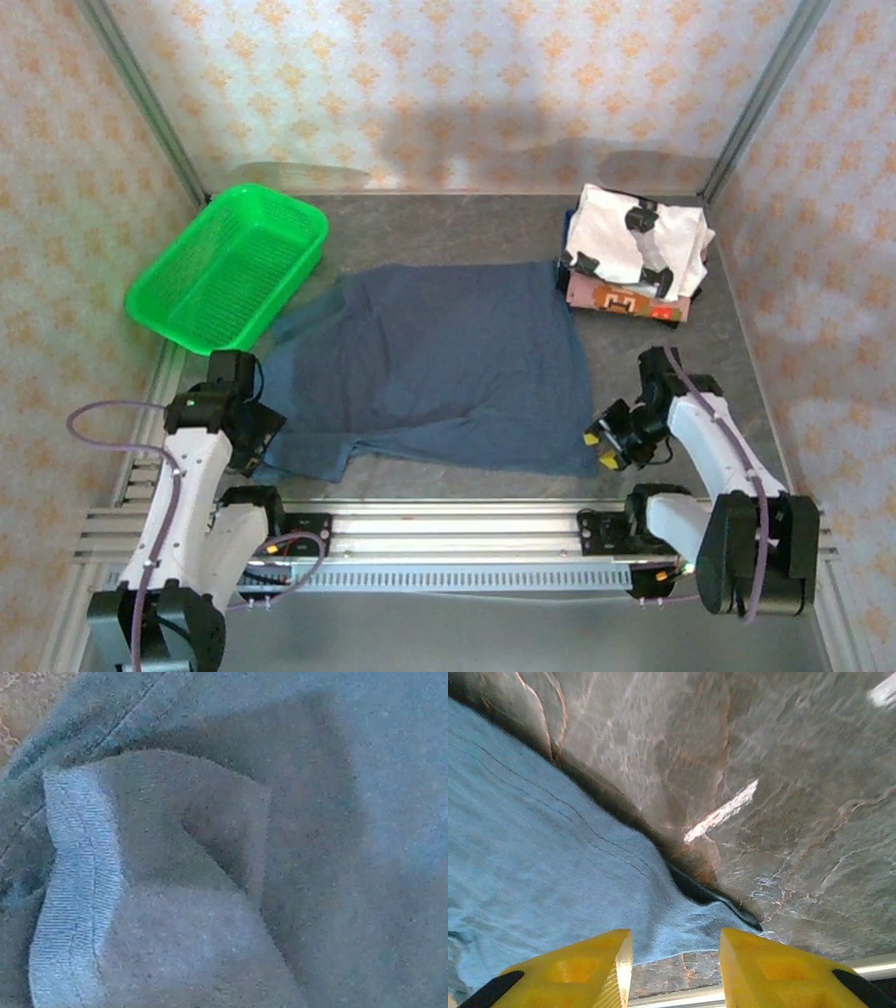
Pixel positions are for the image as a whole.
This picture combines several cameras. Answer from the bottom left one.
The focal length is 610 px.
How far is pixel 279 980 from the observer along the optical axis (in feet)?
0.482

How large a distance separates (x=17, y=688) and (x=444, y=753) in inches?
4.24

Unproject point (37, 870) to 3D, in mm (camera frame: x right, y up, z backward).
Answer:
(-45, -7, -141)

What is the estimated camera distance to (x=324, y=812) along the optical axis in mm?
161

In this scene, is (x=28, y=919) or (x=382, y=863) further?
(x=382, y=863)

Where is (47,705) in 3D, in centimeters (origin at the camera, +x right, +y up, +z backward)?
(-4.1, 3.1, -13.6)

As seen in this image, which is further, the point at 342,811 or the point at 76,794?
the point at 342,811

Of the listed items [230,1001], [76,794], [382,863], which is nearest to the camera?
[76,794]

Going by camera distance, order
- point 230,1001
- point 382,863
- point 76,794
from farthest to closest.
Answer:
point 382,863 > point 230,1001 > point 76,794

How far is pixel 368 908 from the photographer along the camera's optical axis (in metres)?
0.172

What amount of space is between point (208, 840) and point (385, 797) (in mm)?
51

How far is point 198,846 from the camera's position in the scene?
0.139 m

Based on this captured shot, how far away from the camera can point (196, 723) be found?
146mm

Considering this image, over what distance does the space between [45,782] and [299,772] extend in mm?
64

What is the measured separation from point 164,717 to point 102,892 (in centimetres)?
4.5

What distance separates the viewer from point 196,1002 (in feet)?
0.464

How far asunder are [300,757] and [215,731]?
2.3cm

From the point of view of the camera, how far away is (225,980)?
5.57 inches

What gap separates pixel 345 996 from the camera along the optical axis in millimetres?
177

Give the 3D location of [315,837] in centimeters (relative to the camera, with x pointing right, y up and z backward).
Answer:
(2.3, 0.1, -16.2)

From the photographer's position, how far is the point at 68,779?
0.402ft

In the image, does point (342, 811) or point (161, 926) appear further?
point (342, 811)

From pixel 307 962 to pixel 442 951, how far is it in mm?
40
